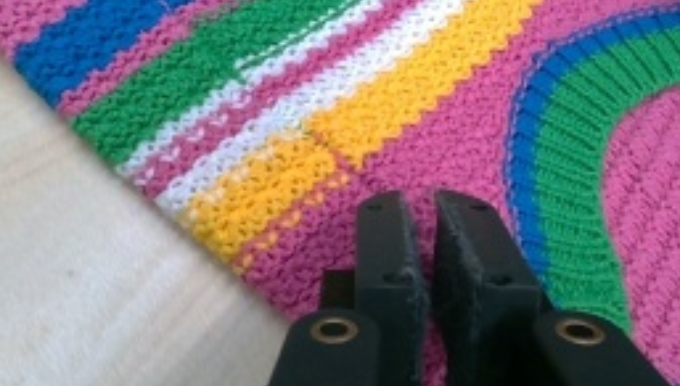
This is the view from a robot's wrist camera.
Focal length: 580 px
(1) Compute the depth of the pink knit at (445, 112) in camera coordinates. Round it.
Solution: 11 cm
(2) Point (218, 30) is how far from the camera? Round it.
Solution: 12 cm
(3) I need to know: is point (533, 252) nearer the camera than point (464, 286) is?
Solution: nope
